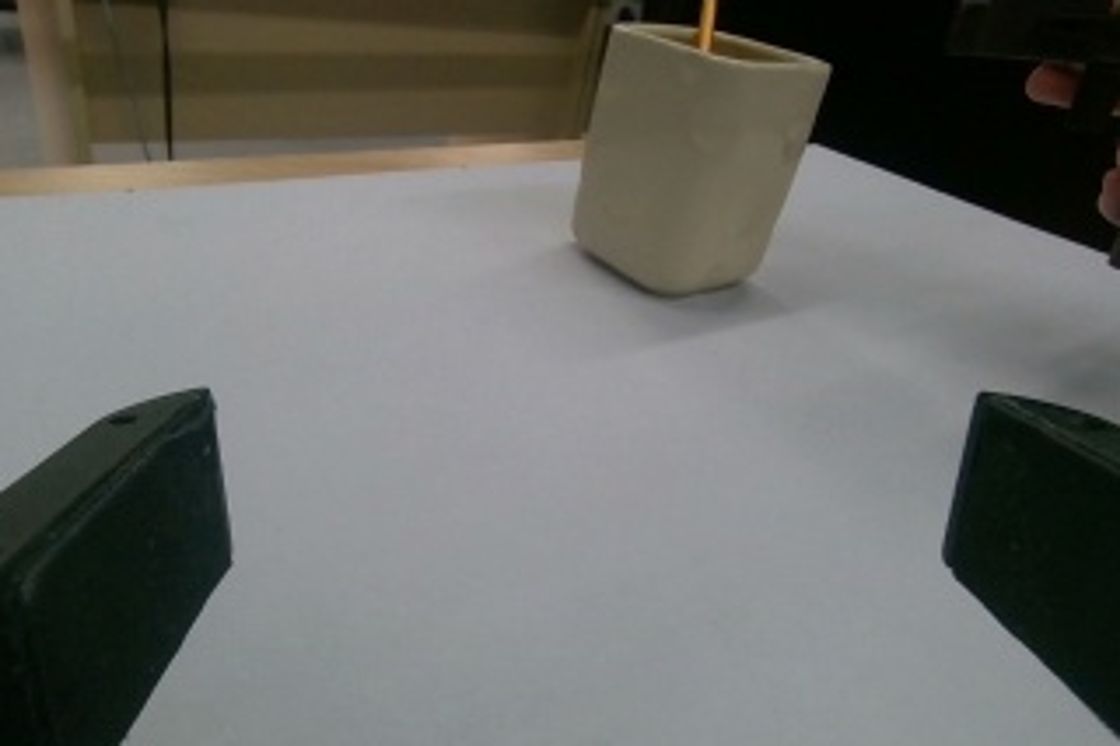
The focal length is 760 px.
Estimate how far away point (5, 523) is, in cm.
6.4
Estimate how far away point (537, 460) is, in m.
0.248
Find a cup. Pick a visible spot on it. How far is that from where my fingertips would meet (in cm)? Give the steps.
Where the fingertips would meet: at (575, 423), depth ≈ 11.2 cm
Cup: at (705, 113), depth ≈ 31.4 cm
Ahead = object depth - fingertip depth = 31.4 - 11.2 = 20.2 cm
Right of the fingertips ≈ 7.2 cm
Down from the fingertips ≈ -12.5 cm
Straight-line distance = √(ahead² + right² + down²) = √(20.2² + 7.2² + (-12.5)²) = 24.8 cm
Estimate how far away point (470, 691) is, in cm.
17.4
